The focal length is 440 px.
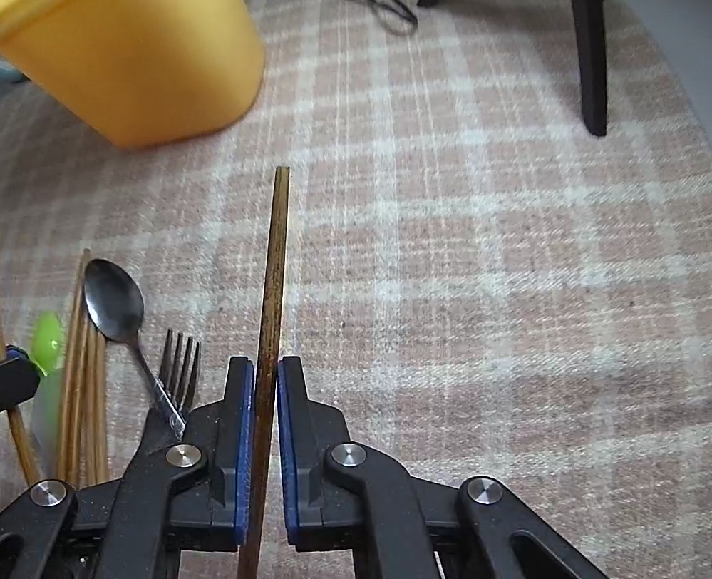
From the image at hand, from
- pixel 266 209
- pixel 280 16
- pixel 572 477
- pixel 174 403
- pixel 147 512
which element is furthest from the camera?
pixel 280 16

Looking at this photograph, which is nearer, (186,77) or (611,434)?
(611,434)

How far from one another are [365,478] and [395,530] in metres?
0.014

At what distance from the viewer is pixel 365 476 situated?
0.077 meters

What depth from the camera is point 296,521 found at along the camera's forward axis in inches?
2.72

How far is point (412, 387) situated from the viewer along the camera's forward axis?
0.583ft

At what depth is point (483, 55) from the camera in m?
0.230

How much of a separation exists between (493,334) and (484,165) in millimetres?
83

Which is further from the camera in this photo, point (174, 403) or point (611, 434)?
point (174, 403)

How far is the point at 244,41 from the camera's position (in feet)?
0.727

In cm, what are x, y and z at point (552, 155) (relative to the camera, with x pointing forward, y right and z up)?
(20.1, 10.3, 6.4)

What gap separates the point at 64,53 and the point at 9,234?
0.604ft

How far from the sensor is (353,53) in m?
0.251

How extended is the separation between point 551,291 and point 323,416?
0.127 metres

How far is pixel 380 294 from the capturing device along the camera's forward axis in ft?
0.641

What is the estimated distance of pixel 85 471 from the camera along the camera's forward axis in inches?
7.25

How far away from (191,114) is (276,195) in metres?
0.132

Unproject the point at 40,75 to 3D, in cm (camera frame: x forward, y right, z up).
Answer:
(17.7, -17.2, 12.0)

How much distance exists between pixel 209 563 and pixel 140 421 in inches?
3.17

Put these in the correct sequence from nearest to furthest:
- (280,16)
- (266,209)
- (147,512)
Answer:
(147,512)
(266,209)
(280,16)

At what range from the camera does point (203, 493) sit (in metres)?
0.071

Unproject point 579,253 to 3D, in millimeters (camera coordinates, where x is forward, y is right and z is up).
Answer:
(182, 104, 14)

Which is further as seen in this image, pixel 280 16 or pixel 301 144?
pixel 280 16
